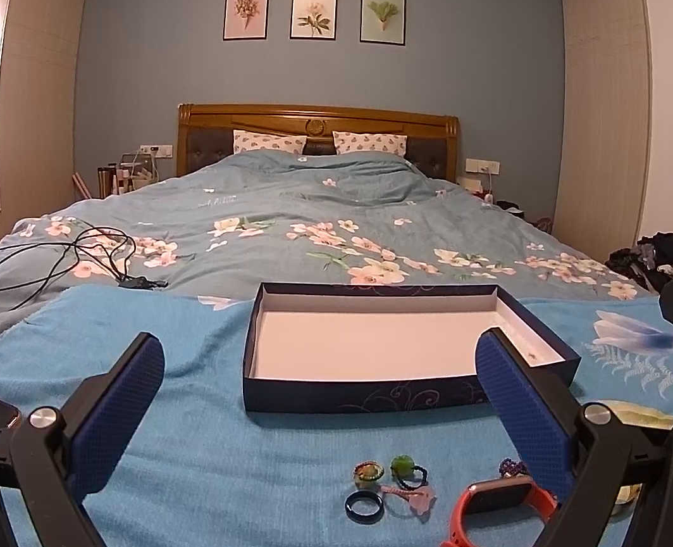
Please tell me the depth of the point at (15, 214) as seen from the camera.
181.0cm.
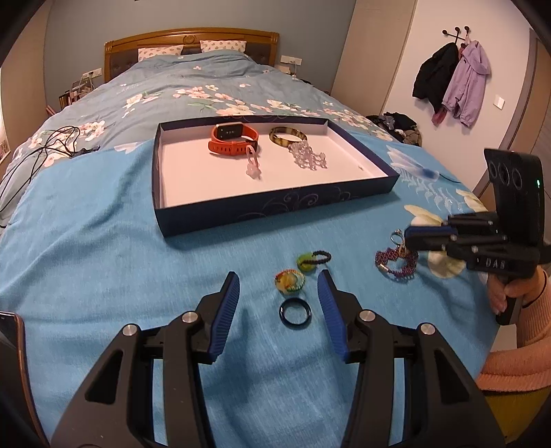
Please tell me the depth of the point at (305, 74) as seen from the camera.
207.6cm.
